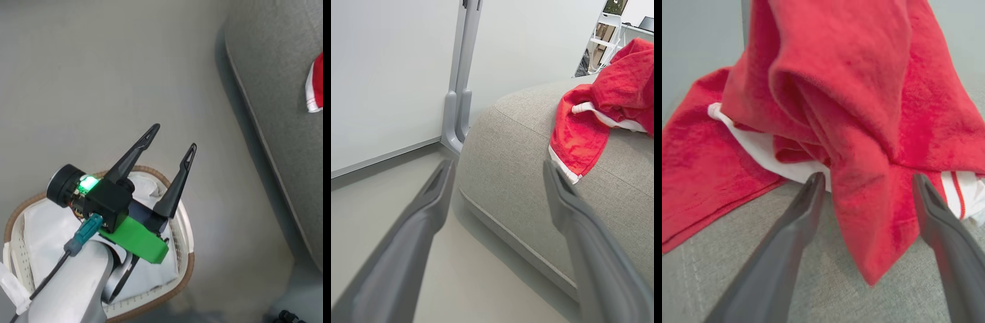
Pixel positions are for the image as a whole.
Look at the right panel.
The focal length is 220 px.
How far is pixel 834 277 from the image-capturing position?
0.461ft

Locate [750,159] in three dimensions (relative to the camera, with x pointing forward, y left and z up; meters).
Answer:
(0.191, 0.058, 0.002)

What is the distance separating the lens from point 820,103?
3.49 inches

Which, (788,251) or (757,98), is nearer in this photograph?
(788,251)

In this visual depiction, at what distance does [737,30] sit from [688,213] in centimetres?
47.0

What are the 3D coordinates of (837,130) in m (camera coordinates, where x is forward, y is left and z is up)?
(0.092, -0.006, 0.013)

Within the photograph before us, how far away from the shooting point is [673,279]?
0.166 metres

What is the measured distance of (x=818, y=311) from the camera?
0.130m

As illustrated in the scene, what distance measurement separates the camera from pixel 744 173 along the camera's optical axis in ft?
0.612

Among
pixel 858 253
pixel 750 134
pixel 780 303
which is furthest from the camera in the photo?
pixel 750 134

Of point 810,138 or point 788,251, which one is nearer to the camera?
point 788,251

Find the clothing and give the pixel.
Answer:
[860,90]

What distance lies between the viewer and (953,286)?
0.058m

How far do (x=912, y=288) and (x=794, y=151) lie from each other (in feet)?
0.397

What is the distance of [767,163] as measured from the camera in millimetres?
161

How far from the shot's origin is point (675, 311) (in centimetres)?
15.5

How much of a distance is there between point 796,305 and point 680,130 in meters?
0.157

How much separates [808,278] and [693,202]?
0.105 m
